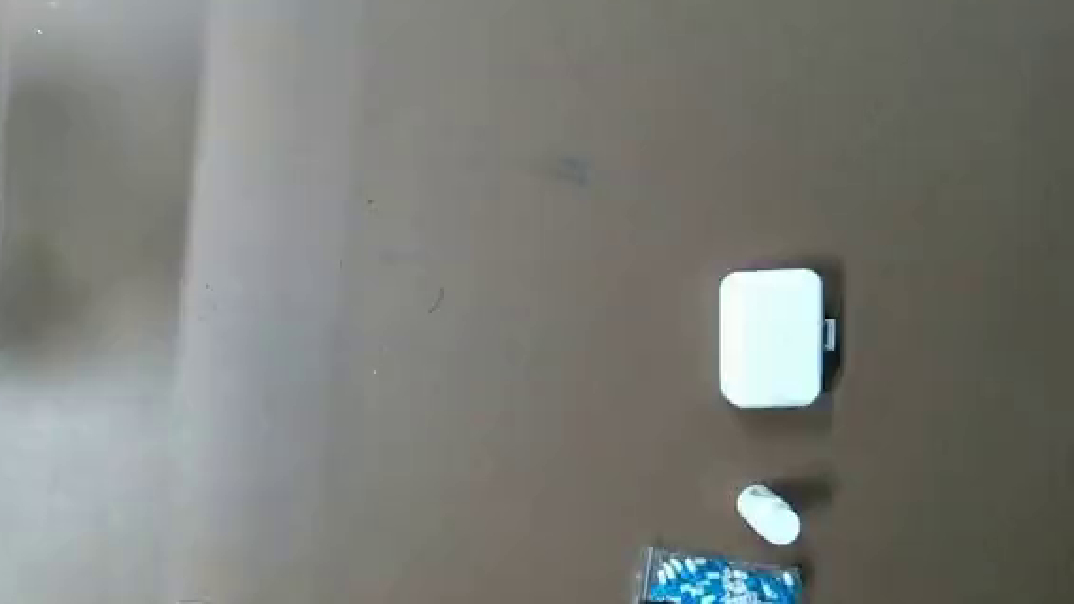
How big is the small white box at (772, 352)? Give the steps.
Physical size ≈ 10.7 cm
Edges: (772, 270), (772, 406)
Size in the image = 406 − 270 = 136 px
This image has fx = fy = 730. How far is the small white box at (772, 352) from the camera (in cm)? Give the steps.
Distance = focal length × physical size / size in the image = 730 × 10.7 / 136 = 57.4 cm
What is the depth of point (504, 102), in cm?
58.4
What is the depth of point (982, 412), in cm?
60.5
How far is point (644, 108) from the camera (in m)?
0.582
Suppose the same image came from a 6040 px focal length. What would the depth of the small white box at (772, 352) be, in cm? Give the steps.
Distance = focal length × physical size / size in the image = 6040 × 10.7 / 136 = 475.2 cm
